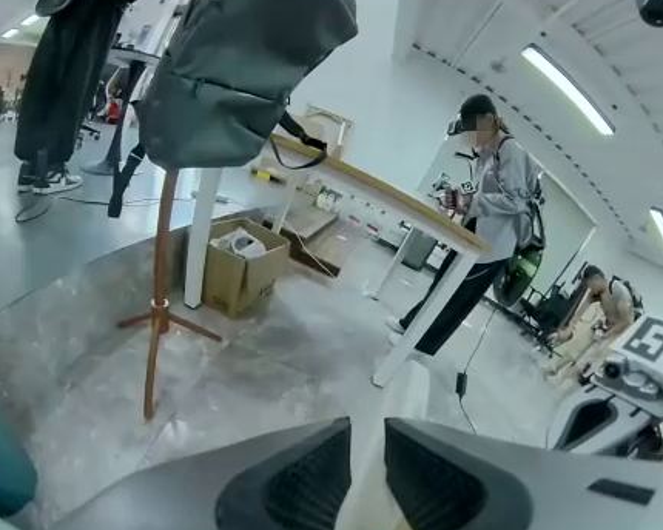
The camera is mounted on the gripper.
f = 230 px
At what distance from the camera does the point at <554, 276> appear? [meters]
3.331 meters

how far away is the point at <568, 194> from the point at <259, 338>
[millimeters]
5027 millimeters

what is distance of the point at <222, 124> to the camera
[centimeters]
39.9 centimeters

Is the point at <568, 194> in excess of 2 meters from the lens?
yes

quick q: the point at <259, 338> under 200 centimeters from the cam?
yes

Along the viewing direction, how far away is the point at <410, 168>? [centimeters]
329.0 centimeters

